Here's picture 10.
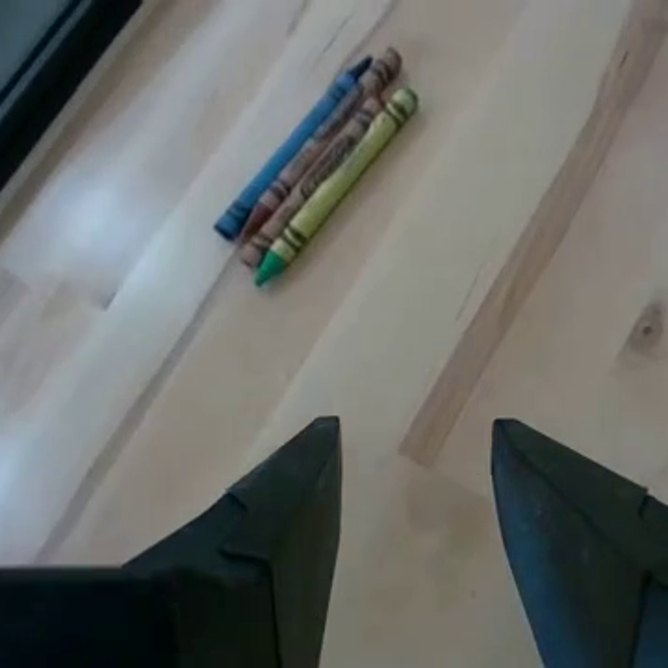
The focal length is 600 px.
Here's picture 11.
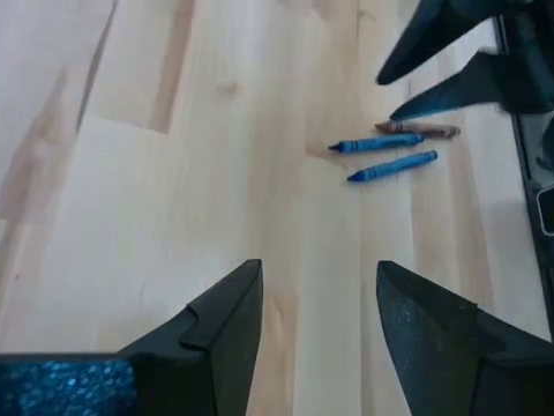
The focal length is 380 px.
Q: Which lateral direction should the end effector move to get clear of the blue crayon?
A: left
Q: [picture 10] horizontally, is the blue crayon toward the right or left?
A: left
